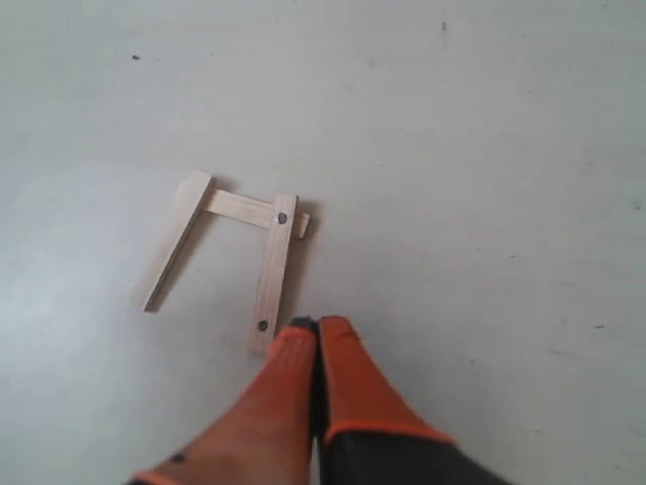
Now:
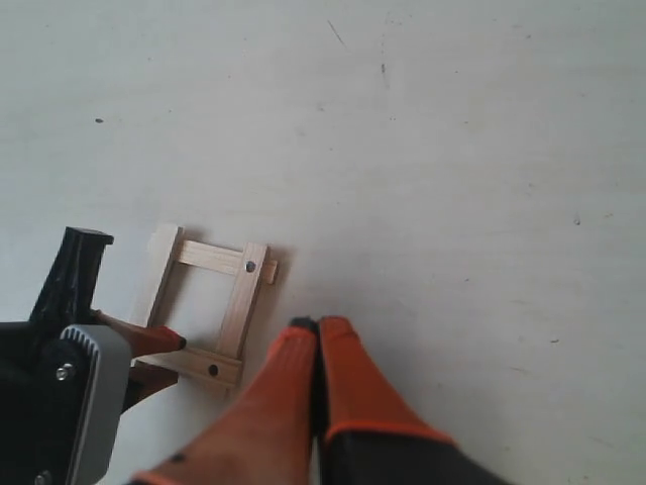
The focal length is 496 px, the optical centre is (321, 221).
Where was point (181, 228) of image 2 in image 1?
[213, 178]
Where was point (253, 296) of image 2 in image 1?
[283, 252]
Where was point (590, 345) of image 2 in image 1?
[637, 335]
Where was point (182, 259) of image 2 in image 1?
[210, 208]
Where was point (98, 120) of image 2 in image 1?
[134, 57]
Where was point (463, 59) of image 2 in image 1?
[529, 24]
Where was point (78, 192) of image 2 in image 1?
[108, 129]
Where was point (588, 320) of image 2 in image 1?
[637, 310]
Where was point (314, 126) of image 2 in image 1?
[361, 82]
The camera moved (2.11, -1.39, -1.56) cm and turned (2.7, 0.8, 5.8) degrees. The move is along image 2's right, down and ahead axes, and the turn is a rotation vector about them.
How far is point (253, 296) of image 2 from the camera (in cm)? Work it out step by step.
In image 1: (283, 252)
Lens distortion: small
Corrected for the turn = (283, 252) rotated by (-2.7, -0.8, -5.8) degrees = (280, 280)
Shift in x = 280 − 253 = 27 px
Pixels from centre = 280 − 321 = -41 px
Depth = (focal length × move right − pixels from centre × move ahead) ÷ shift = (496 × 2.11 − (-41) × (-1.56)) ÷ 27 = (1046.56 − 63.96) ÷ 27 = 982.6 ÷ 27 = 36.4 cm
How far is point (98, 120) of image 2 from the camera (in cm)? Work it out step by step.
In image 1: (134, 57)
Lens distortion: small
Corrected for the turn = (134, 57) rotated by (-2.7, -0.8, -5.8) degrees = (114, 101)
Shift in y = 101 − 120 = -19 px
Pixels from centre = 101 − 221 = -120 px
Depth = (focal length × move down − pixels from centre × move ahead) ÷ shift = (496 × (-1.39) − (-120) × (-1.56)) ÷ (-19) = (-689.44 − 187.2) ÷ (-19) = -876.64 ÷ (-19) = 46.1 cm
